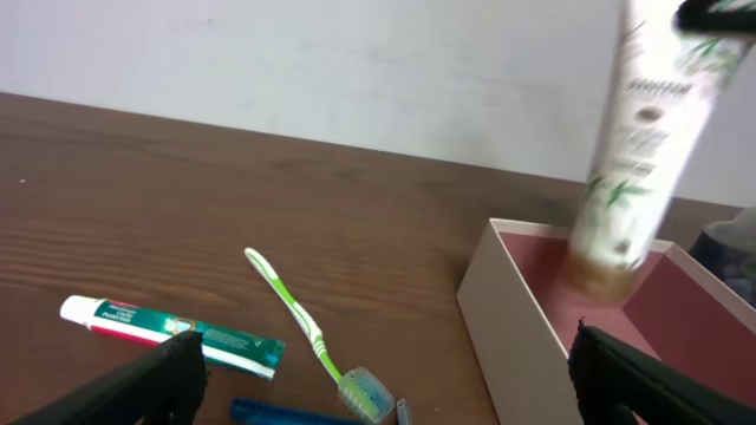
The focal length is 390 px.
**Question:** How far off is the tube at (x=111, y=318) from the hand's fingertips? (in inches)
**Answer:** 9 inches, roughly.

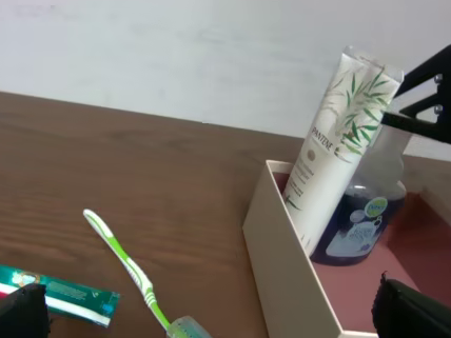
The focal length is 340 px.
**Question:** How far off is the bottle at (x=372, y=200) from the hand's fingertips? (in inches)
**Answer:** 11 inches, roughly.

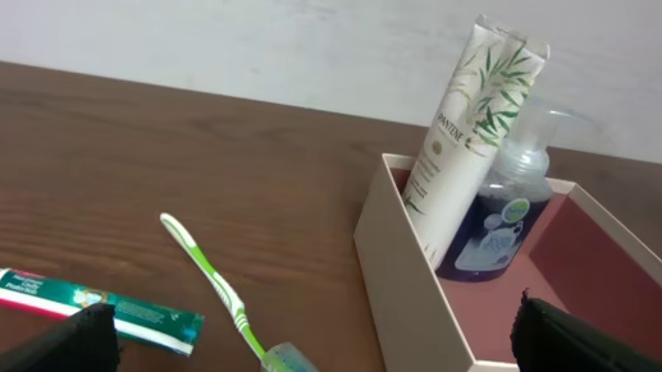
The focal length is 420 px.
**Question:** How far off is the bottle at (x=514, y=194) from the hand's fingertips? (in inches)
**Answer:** 11 inches, roughly.

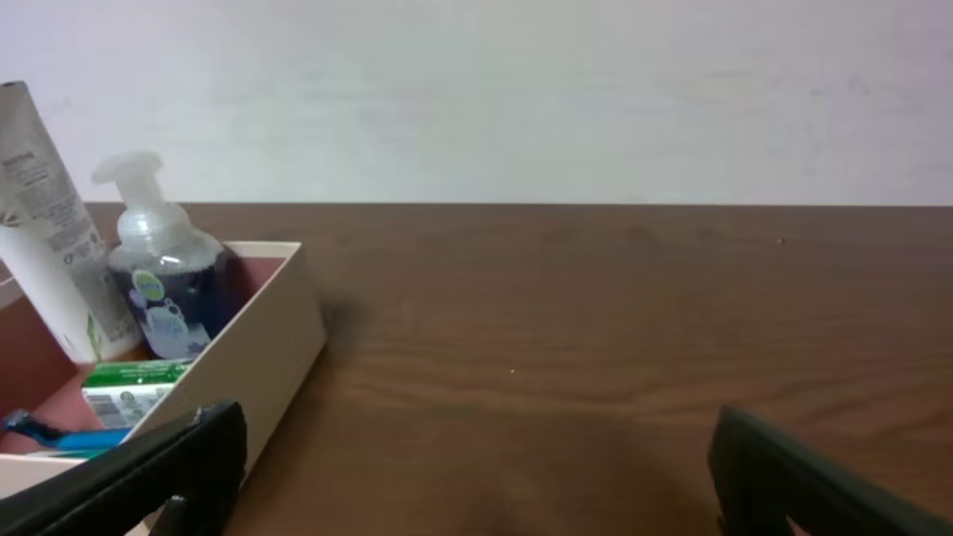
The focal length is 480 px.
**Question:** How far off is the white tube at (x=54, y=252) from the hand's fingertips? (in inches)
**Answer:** 14 inches, roughly.

